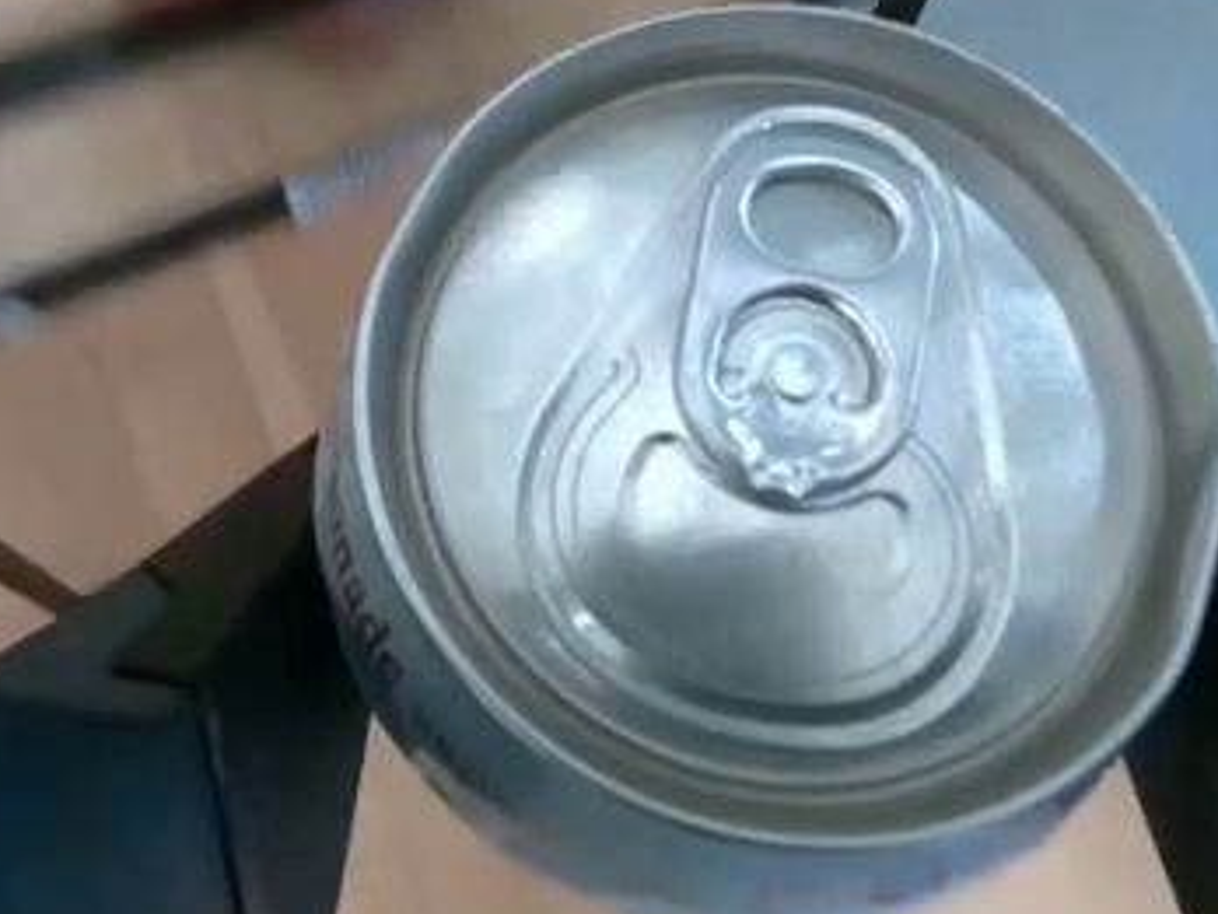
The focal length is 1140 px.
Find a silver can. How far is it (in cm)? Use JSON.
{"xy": [782, 439], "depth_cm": 6.8}
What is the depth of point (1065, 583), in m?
0.071
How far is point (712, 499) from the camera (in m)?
0.070
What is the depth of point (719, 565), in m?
0.069
